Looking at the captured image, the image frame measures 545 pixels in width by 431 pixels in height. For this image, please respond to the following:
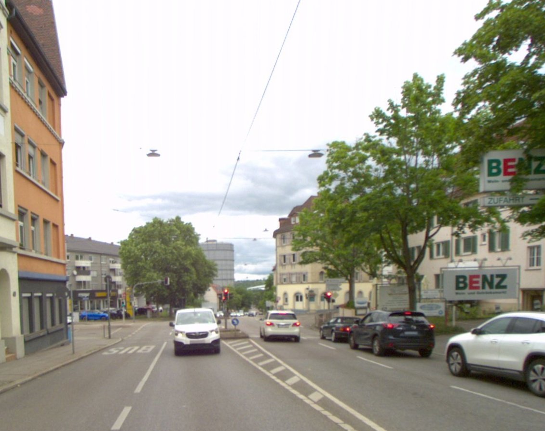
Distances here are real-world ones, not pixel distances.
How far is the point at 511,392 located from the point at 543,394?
1.29 m

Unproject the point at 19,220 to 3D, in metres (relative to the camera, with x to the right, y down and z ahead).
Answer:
(-10.11, 0.00, 16.28)

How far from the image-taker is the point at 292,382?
9913 millimetres

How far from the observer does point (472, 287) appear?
3049 centimetres

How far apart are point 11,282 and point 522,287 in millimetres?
29825

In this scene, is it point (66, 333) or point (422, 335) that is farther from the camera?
point (66, 333)

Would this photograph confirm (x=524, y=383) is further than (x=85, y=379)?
No

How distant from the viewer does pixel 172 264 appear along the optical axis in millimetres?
69882

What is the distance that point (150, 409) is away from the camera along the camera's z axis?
7140 millimetres

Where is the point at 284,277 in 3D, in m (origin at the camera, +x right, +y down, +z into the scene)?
(1.41, 10.06, 73.10)

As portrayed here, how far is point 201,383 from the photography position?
9816 millimetres

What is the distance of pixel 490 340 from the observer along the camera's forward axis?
1067cm

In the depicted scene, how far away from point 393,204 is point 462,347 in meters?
11.8

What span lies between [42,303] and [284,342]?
11.8m

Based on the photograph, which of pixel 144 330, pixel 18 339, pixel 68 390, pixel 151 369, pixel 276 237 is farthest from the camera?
pixel 276 237

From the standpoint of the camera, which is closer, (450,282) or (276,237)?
(450,282)

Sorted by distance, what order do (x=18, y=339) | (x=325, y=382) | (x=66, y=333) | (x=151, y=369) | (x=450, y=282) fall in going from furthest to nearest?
1. (x=450, y=282)
2. (x=66, y=333)
3. (x=18, y=339)
4. (x=151, y=369)
5. (x=325, y=382)

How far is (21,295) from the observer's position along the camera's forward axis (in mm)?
15765

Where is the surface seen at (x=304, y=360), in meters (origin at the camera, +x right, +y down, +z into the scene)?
(1.00, 4.77, 14.48)

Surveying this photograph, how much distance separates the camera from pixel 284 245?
73.3 metres

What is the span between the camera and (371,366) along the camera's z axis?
1366 centimetres

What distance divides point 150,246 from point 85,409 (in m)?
65.5

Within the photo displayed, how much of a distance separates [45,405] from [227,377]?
15.4 feet
